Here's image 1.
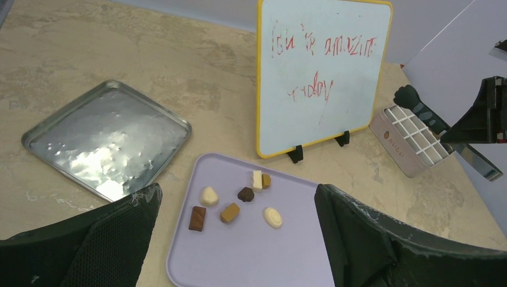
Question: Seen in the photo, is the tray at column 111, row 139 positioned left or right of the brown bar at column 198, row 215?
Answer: Left

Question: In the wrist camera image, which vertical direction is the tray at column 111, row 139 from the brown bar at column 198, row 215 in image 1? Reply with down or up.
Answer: Up

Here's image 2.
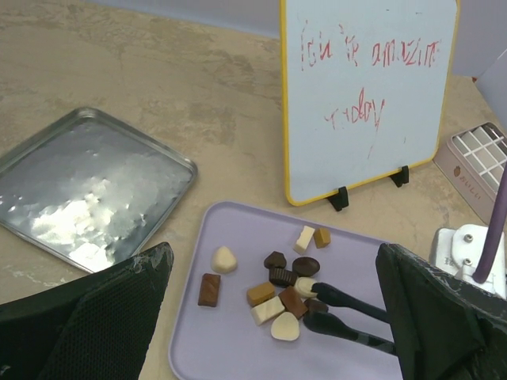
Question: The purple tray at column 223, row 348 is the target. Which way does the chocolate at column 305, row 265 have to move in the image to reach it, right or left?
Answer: Left

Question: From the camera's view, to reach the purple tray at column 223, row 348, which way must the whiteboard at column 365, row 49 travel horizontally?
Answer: Left

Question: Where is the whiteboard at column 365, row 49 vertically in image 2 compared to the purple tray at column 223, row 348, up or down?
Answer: Up

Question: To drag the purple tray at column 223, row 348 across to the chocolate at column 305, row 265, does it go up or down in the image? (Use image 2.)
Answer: Up

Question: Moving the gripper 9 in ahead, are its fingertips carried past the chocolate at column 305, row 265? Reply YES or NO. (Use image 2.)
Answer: YES

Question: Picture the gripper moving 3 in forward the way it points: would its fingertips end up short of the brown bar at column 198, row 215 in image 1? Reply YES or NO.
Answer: YES

